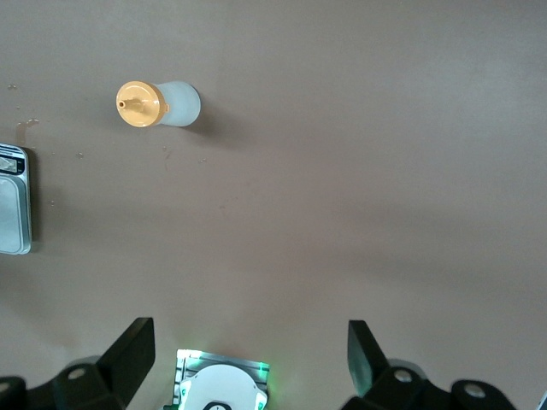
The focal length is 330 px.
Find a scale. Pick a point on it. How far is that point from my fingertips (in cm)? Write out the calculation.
Where the fingertips would meet: pixel (253, 326), depth ~ 16.4 cm
Scale: pixel (15, 238), depth ~ 58.8 cm
Ahead = object depth - fingertip depth = 58.8 - 16.4 = 42.4 cm
Right of the fingertips ~ -45.6 cm
Down from the fingertips ~ -0.2 cm
Straight-line distance = sqrt(ahead**2 + right**2 + down**2) = sqrt(42.4**2 + (-45.6)**2 + (-0.2)**2) = 62.3 cm
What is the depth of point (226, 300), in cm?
65.1
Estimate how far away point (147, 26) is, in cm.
51.0
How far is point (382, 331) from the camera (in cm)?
65.9
